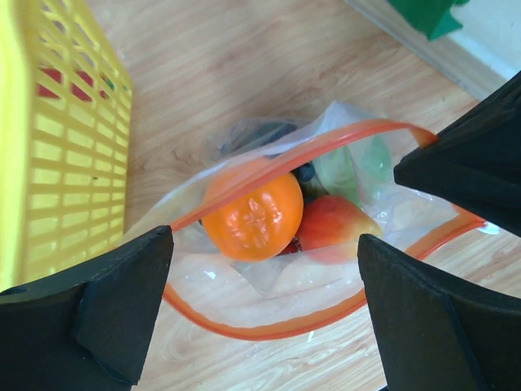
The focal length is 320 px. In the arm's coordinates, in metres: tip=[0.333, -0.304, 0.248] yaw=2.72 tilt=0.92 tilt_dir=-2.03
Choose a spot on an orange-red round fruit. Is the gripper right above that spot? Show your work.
Orange-red round fruit: at (252, 228)
Where the gripper would land: (259, 228)
Offset right in the image ≈ -0.005 m
Offset up in the image ≈ 0.000 m
Image right, in the arm's axes = (cos(yaw), sin(yaw)) = (cos(2.72), sin(2.72)) = (-0.912, 0.409)
Image up, in the arm's axes = (-sin(yaw), cos(yaw)) = (-0.409, -0.912)
Move = offset right × image right + offset up × image up = -0.005 × (-0.912, 0.409) + 0.000 × (-0.409, -0.912) = (0.005, -0.002) m
Target = tip + move = (0.333, -0.304) + (0.005, -0.002) = (0.338, -0.306) m
Length of the move = √(0.005² + (-0.002)²) = 0.005 m
Lined up (within 0.02 m)? 0.005 < 0.02, so yes
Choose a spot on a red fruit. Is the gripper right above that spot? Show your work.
Red fruit: at (331, 221)
Where the gripper would land: (259, 228)
Offset right in the image ≈ 0.060 m
Offset up in the image ≈ 0.005 m
Image right, in the arm's axes = (cos(yaw), sin(yaw)) = (cos(2.72), sin(2.72)) = (-0.912, 0.409)
Image up, in the arm's axes = (-sin(yaw), cos(yaw)) = (-0.409, -0.912)
Move = offset right × image right + offset up × image up = 0.060 × (-0.912, 0.409) + 0.005 × (-0.409, -0.912) = (-0.057, 0.020) m
Target = tip + move = (0.333, -0.304) + (-0.057, 0.020) = (0.276, -0.284) m
Length of the move = √((-0.057)² + 0.020²) = 0.060 m
Lined up (within 0.02 m)? 0.060 ≥ 0.02, so no
